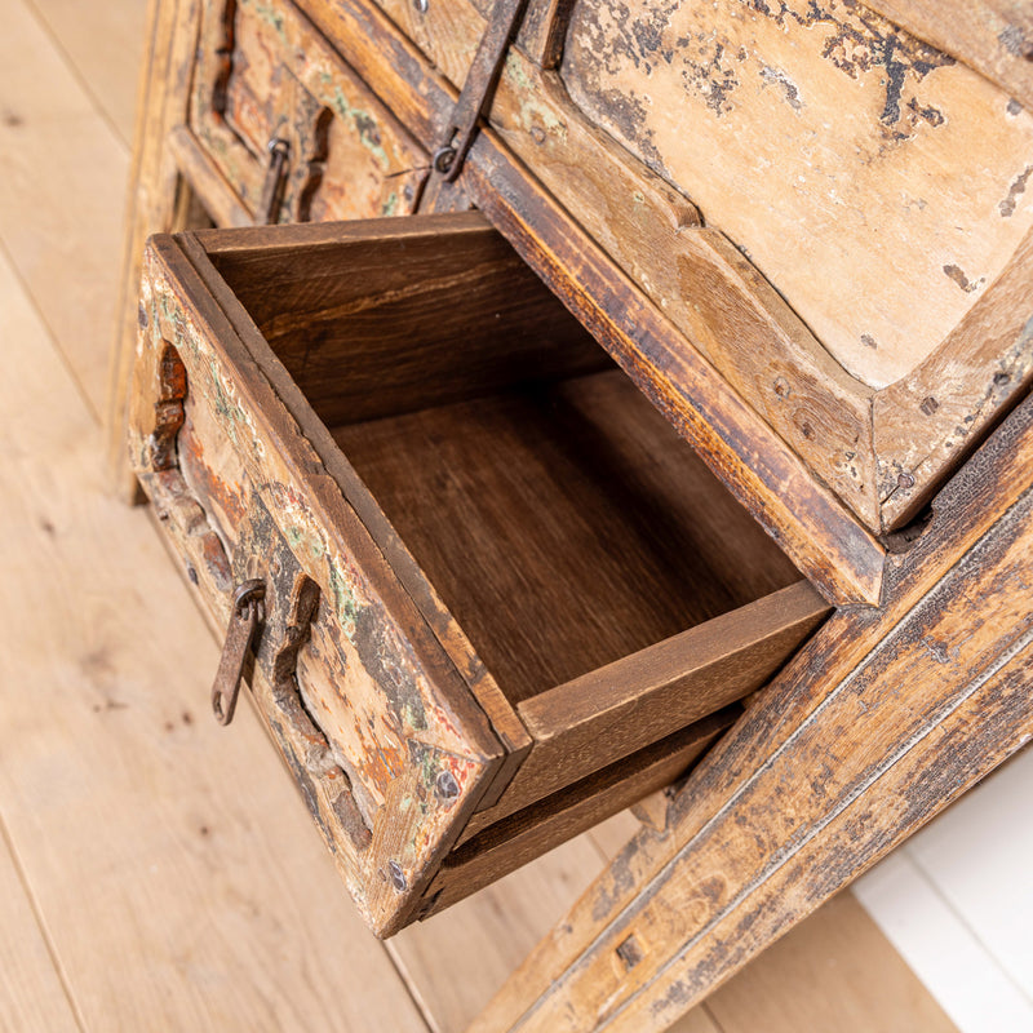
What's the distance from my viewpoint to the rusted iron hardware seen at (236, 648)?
60.4 centimetres
